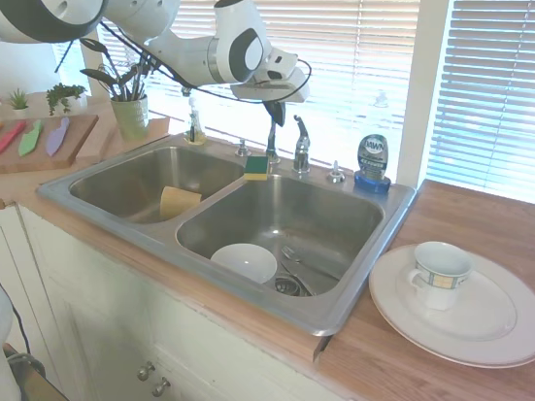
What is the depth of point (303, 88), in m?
0.829
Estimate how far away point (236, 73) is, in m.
0.701
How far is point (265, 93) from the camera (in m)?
0.882
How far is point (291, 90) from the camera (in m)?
0.831
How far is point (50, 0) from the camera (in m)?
0.339
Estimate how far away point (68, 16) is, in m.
0.356
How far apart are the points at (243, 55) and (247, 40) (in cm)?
3.3
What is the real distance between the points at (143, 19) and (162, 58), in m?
0.187
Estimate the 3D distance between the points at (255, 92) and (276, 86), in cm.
6.6
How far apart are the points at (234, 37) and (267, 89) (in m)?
0.193
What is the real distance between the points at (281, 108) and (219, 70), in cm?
25.2
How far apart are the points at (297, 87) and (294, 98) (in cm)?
3.8
